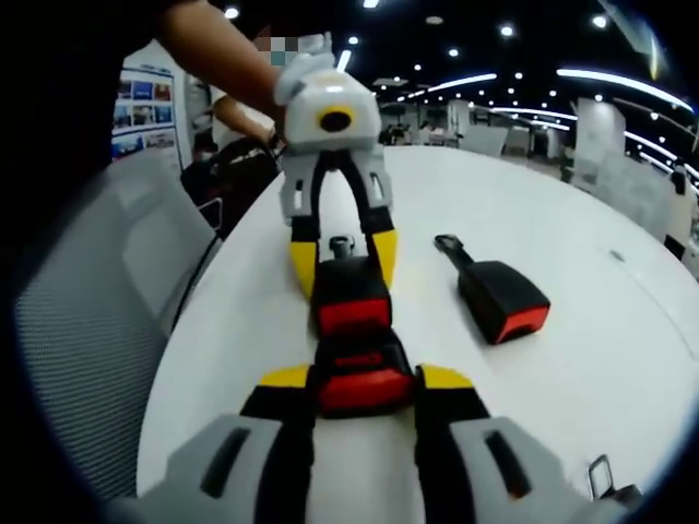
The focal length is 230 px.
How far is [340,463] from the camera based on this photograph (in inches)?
3.26

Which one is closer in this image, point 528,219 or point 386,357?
point 386,357

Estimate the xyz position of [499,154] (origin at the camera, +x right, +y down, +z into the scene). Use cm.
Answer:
(86.0, -68.7, 107.8)

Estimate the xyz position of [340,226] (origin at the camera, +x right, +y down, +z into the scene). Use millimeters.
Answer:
(-24, -56, 309)

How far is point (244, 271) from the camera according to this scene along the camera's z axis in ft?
0.768

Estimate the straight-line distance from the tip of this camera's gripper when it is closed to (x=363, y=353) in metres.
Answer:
0.024

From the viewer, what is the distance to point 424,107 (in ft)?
15.591

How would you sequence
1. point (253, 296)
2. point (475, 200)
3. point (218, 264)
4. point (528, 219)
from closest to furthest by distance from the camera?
point (253, 296)
point (218, 264)
point (528, 219)
point (475, 200)

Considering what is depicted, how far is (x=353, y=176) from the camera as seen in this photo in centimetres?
19.1

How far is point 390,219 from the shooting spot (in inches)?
7.30

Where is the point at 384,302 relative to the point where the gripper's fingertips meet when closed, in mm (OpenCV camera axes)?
(13, -40, 13)

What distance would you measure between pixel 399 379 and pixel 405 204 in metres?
0.321

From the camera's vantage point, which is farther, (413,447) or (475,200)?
(475,200)

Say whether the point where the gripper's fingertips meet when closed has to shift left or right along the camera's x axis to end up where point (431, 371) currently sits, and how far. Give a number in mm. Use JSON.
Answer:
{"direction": "right", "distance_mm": 31}

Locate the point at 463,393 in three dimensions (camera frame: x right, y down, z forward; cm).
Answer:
(4.2, 5.0, 7.5)

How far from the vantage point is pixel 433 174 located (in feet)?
1.930

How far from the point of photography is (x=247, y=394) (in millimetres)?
116

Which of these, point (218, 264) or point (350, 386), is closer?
point (350, 386)

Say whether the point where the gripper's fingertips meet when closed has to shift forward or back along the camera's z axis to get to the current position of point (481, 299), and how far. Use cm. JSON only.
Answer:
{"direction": "forward", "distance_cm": 1.9}

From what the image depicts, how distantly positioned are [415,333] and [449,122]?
6315 millimetres

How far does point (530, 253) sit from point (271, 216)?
0.395 m

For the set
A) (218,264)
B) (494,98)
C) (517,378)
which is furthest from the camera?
(494,98)

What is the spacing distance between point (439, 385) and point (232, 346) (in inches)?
5.68

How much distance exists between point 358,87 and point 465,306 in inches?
7.33

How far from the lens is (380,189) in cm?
18.8

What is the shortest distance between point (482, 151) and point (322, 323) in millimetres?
1580

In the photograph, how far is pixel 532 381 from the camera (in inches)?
4.04
